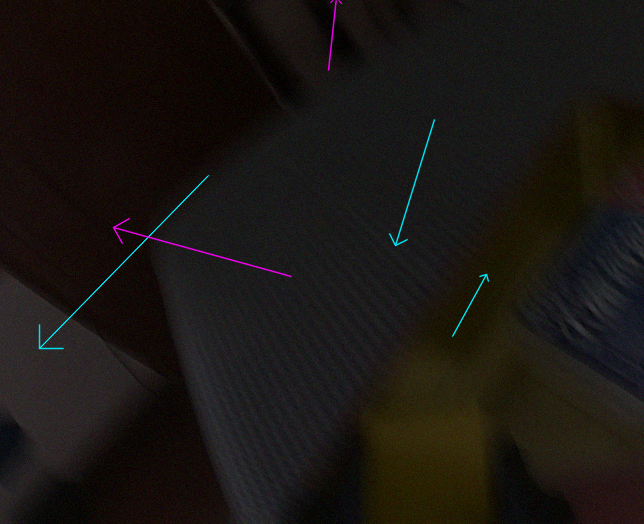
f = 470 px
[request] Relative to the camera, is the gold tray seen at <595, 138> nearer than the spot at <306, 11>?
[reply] Yes.
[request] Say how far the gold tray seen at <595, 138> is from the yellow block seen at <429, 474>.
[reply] 13.8 centimeters.
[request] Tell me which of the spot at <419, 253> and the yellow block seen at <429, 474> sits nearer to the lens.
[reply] The yellow block seen at <429, 474>.
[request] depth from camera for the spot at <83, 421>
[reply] 117.8 centimeters.
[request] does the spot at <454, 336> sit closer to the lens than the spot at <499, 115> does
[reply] Yes.
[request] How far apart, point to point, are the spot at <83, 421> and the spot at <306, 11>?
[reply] 116.2 centimeters.
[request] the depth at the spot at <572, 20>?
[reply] 27.4 centimeters.
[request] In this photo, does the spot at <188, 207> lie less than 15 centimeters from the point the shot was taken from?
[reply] No.
